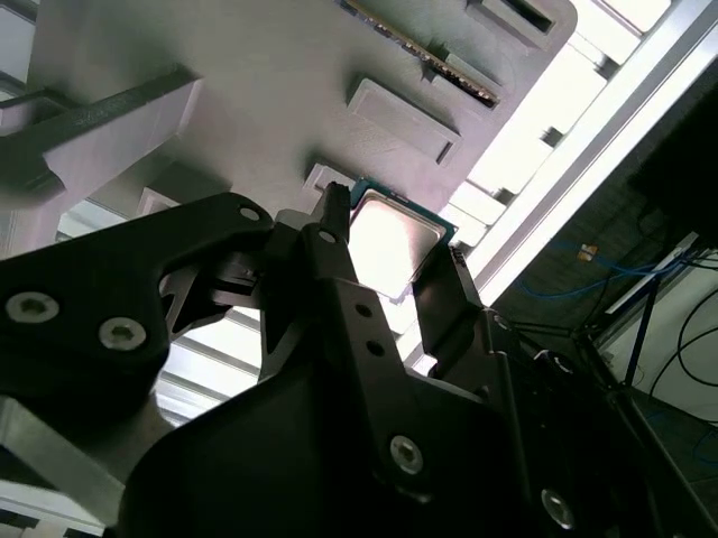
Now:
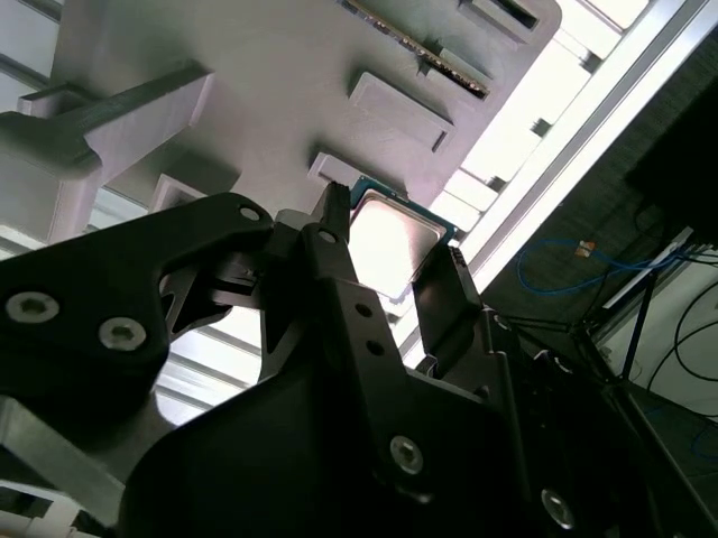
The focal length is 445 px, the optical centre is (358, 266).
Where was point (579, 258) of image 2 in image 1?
[581, 262]
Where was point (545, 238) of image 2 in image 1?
hidden
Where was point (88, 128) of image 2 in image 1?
[49, 146]
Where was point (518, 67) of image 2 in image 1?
[530, 73]
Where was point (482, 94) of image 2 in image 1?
[492, 103]
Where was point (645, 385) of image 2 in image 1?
[648, 390]
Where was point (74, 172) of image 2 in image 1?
[28, 199]
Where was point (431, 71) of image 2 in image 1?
[436, 77]
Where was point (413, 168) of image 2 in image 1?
[416, 180]
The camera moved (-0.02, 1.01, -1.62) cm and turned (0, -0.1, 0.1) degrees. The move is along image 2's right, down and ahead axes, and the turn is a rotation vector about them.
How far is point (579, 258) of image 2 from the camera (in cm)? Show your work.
Same point in image 1: (581, 262)
Lens distortion: small
With the camera's turn undone = (581, 262) rotated by (0, 0.1, -0.1) degrees = (582, 262)
Shift in y = 262 - 258 = 4 px, too small to triangulate
Depth ≈ 127.7 cm
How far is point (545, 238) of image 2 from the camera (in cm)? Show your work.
Same point in image 1: hidden, so can't triangulate
Depth ≈ 124.7 cm
